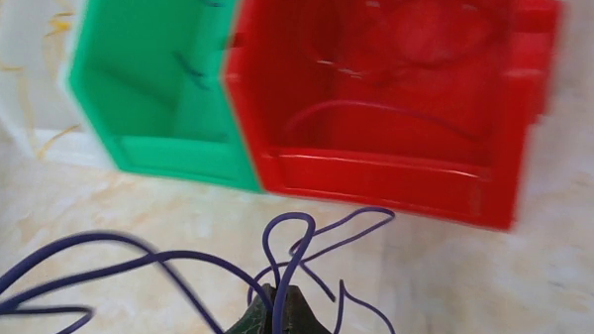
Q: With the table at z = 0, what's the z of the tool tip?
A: 84 mm.
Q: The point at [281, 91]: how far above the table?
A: 50 mm.
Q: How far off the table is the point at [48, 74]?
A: 42 mm.
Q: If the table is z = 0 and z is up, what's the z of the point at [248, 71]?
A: 75 mm.
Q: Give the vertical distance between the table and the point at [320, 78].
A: 18 mm.
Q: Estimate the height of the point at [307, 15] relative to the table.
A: 42 mm.
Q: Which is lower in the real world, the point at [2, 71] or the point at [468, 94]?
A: The point at [468, 94].
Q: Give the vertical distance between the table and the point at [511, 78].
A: 77 mm.
